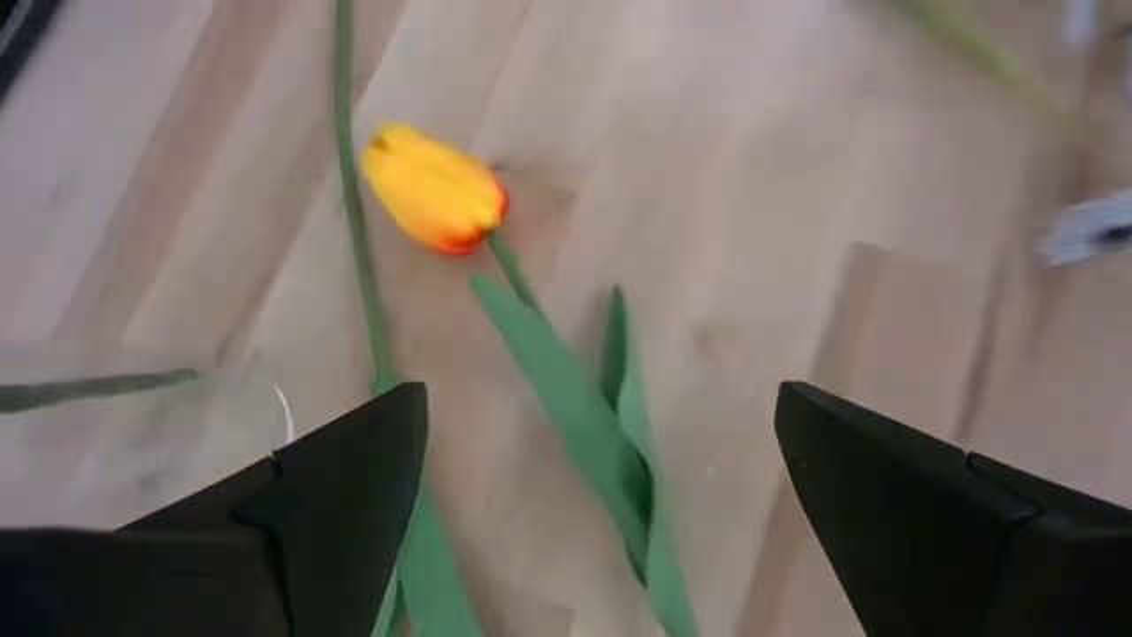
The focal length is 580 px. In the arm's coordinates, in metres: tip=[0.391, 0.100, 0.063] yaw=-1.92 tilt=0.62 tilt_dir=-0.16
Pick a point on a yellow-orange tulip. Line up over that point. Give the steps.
Yellow-orange tulip: at (435, 191)
Where the gripper would land: (628, 428)
Offset right in the image: about -0.056 m
Offset up in the image: about 0.069 m
Image right, in the arm's axes = (cos(yaw), sin(yaw)) = (cos(-1.92), sin(-1.92)) = (-0.342, -0.940)
Image up, in the arm's axes = (-sin(yaw), cos(yaw)) = (0.940, -0.342)
Move = offset right * image right + offset up * image up = -0.056 * (-0.342, -0.940) + 0.069 * (0.940, -0.342) = (0.084, 0.029) m
New position = tip + move = (0.391, 0.100) + (0.084, 0.029) = (0.475, 0.129) m
Distance to move = sqrt(0.084^2 + 0.029^2) = 0.089 m
Lined up before the move (within 0.02 m)? 0.089 >= 0.02, so no
